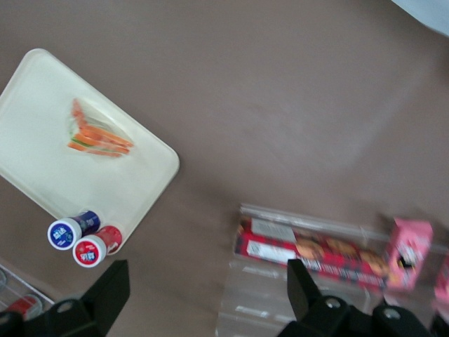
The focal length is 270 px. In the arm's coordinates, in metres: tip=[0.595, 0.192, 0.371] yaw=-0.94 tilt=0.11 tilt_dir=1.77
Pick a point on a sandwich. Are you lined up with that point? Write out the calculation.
Sandwich: pixel (98, 137)
Going straight down, the gripper lands at: (243, 180)
Error right in the picture ≈ -0.252 m
Error up in the picture ≈ 0.089 m
Picture right, in the arm's axes = (cos(yaw), sin(yaw)) = (cos(-0.94), sin(-0.94)) = (0.590, -0.808)
Picture up, in the arm's axes = (-sin(yaw), cos(yaw)) = (0.808, 0.590)
Move = error right * picture right + error up * picture up = -0.252 * (0.590, -0.808) + 0.089 * (0.808, 0.590) = (-0.077, 0.256) m
Goal = tip + move = (0.595, 0.192) + (-0.077, 0.256) = (0.518, 0.448) m
Length of the move = sqrt((-0.077)^2 + 0.256^2) = 0.267 m
Lined up (within 0.02 m)? 0.267 >= 0.02, so no
